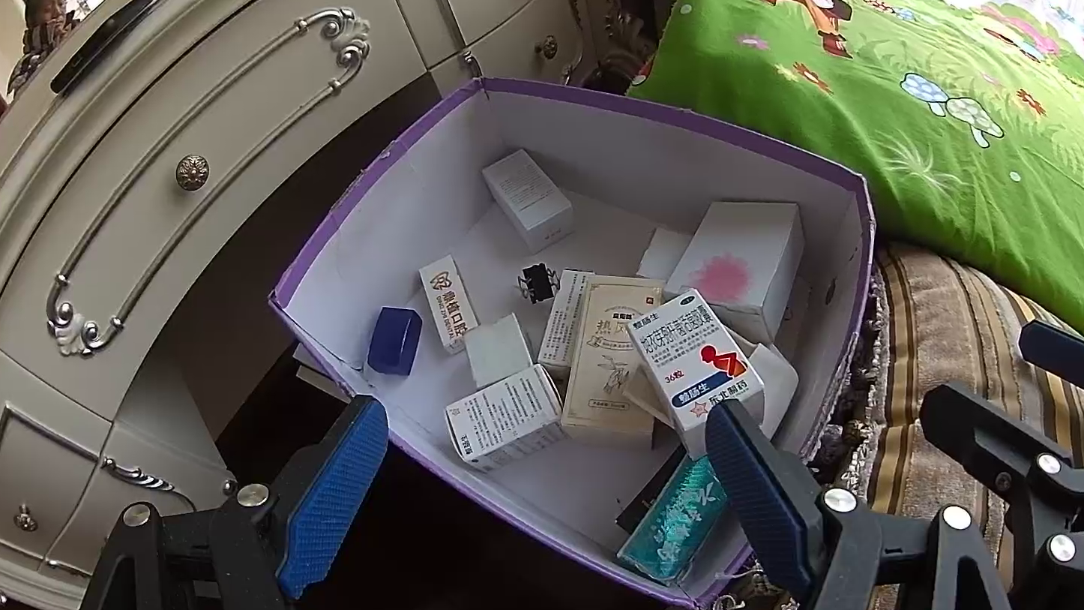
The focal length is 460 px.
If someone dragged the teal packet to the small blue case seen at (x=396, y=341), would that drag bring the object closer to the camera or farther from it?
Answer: farther
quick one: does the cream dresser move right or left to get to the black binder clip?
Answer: right
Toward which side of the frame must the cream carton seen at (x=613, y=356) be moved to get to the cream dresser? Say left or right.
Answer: left
